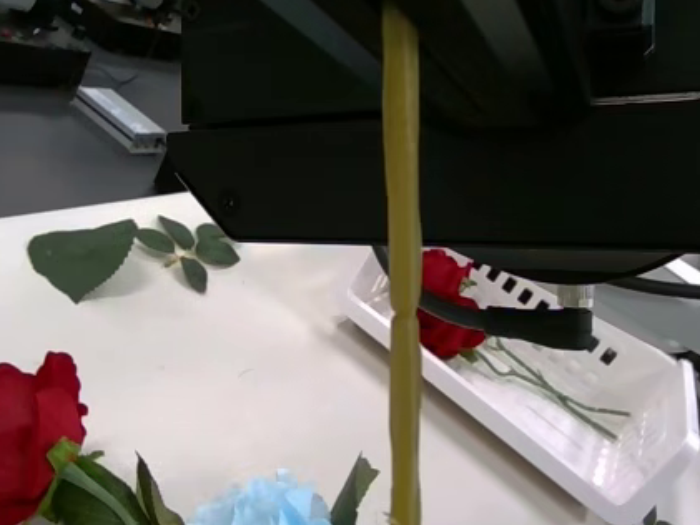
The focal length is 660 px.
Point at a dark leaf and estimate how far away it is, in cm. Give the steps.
Pixel: (75, 266)
Edge pixels: (38, 272), (125, 258)
Apparent span = √((125 - 38)² + (272 - 258)²) = 88 px
Real span ≈ 6.7 cm
Distance from the camera = focal length · real span / apparent span = 660 · 6.7 / 88 = 50.2 cm
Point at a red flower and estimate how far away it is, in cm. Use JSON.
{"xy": [2, 436], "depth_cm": 31.0}
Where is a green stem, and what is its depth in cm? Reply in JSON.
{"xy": [72, 472], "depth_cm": 33.2}
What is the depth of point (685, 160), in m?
0.08
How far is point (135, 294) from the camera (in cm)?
55.4
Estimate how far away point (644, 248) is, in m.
0.08
